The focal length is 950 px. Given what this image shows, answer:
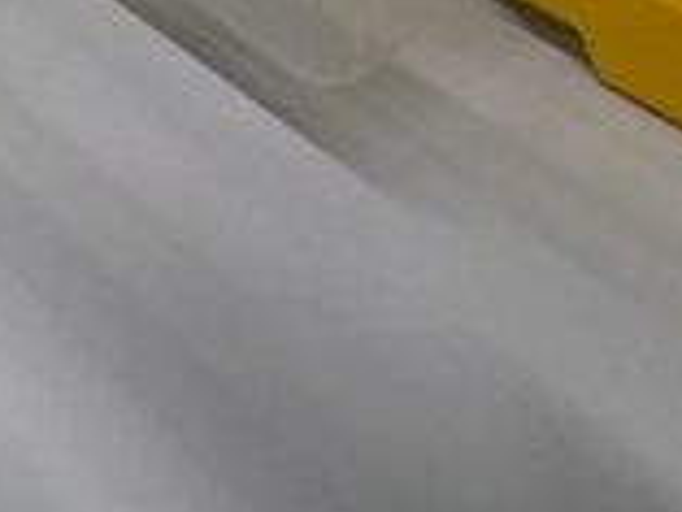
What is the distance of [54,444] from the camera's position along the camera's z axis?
0.476 feet

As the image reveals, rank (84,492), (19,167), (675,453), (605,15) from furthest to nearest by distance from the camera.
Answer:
(605,15)
(19,167)
(675,453)
(84,492)

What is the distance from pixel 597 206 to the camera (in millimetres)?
194

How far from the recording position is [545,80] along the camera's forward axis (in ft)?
0.711

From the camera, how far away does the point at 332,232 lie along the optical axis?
181mm

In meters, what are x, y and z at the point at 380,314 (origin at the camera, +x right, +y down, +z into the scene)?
(0.006, 0.010, 0.170)

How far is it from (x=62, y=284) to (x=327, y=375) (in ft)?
0.164

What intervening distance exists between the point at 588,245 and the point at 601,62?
47 millimetres

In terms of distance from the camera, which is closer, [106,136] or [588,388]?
[588,388]

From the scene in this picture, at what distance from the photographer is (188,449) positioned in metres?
0.148

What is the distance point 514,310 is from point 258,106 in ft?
0.225

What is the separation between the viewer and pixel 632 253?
0.187 m

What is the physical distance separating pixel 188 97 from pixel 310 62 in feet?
0.115

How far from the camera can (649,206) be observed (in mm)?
196

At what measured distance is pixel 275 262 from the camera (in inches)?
6.90

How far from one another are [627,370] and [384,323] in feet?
0.134

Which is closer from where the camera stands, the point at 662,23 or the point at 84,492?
the point at 84,492

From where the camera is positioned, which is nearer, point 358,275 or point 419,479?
point 419,479

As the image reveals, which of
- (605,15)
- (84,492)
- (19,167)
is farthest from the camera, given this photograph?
(605,15)

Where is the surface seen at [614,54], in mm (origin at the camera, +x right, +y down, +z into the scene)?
(54, -41, 210)

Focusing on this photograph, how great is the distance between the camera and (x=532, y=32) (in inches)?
8.95

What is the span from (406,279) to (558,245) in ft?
0.100

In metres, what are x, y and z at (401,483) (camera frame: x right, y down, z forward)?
(0.009, 0.036, 0.150)
